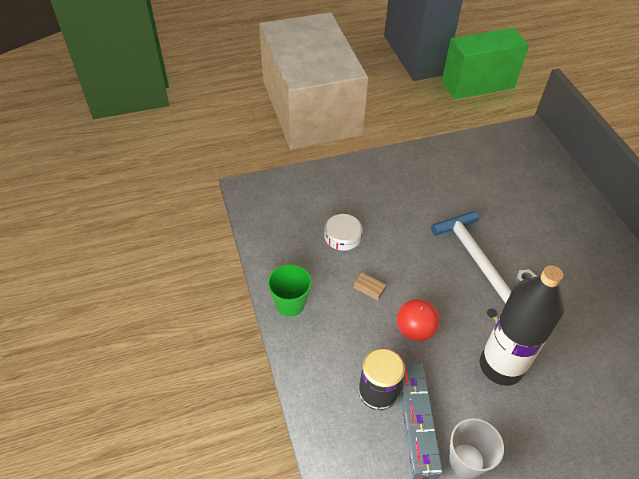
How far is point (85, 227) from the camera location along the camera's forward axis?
85.81 inches

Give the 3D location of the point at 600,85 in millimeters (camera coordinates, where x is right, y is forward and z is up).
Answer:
(1277, 2746, 703)

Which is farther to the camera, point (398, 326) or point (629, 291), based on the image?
point (629, 291)

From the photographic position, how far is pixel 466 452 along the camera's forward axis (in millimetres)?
1069

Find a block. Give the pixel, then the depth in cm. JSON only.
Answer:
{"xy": [370, 286], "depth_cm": 126.7}

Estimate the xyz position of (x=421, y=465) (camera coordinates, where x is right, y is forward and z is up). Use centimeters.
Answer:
(17.2, 102.0, -38.2)

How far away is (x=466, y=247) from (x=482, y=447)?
17.73 inches

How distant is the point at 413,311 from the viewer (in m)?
1.16

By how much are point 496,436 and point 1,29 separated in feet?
9.09

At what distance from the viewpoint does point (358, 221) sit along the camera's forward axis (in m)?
1.35

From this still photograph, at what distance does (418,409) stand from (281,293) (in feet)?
1.21

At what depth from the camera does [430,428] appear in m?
1.06

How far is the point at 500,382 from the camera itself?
114.9 centimetres

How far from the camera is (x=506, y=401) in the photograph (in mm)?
1134

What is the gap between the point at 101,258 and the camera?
2.10 m

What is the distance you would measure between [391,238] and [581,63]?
1999 millimetres

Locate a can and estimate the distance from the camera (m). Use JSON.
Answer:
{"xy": [381, 378], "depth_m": 1.039}

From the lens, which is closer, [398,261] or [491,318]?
[491,318]

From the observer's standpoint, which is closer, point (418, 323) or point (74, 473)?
point (418, 323)
